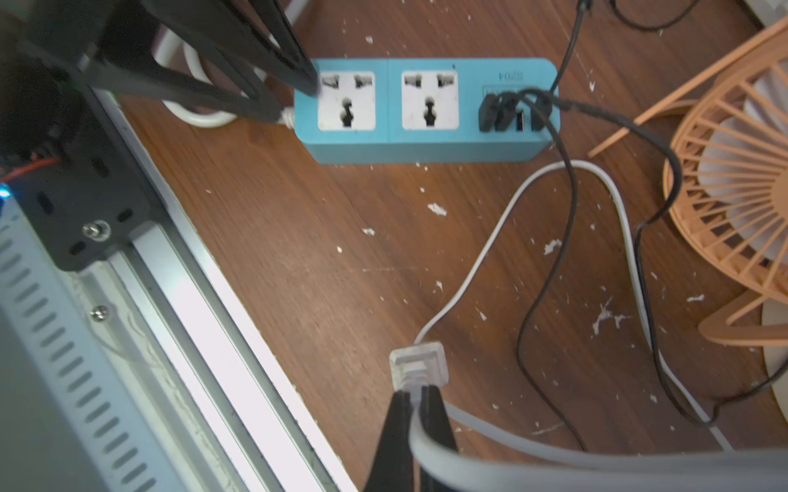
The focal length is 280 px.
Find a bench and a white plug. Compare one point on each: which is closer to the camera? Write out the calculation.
Bench: pixel (298, 255), depth ~ 18.8 cm
White plug: pixel (418, 361), depth ~ 10.8 cm
Comparison: 10.8 < 18.8
Answer: white plug
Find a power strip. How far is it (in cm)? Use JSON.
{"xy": [426, 149], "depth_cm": 16.8}
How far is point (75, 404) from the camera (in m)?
0.18
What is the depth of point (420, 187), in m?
0.19
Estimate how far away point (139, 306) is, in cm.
18.7
